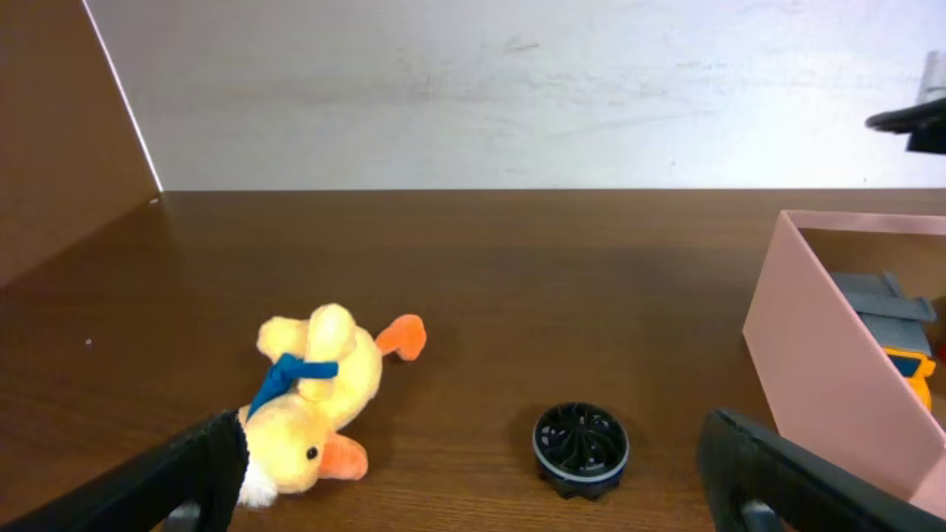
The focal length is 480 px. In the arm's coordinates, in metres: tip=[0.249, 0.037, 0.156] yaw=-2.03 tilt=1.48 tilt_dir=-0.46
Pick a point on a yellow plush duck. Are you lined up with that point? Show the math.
Yellow plush duck: pixel (322, 352)
Where the gripper would land if it went straight down: below the picture
Error right in the picture ≈ -0.092 m
Error up in the picture ≈ 0.146 m
Picture right, in the arm's axes = (cos(yaw), sin(yaw)) = (cos(-2.03), sin(-2.03)) = (-0.443, -0.896)
Picture up, in the arm's axes = (-sin(yaw), cos(yaw)) = (0.896, -0.443)
Move = error right * picture right + error up * picture up = -0.092 * (-0.443, -0.896) + 0.146 * (0.896, -0.443) = (0.172, 0.018) m
New position = tip + move = (0.249, 0.037) + (0.172, 0.018) = (0.421, 0.055) m
Distance to move = sqrt(0.172^2 + 0.018^2) = 0.173 m
Lined up (within 0.02 m)? 0.173 >= 0.02, so no
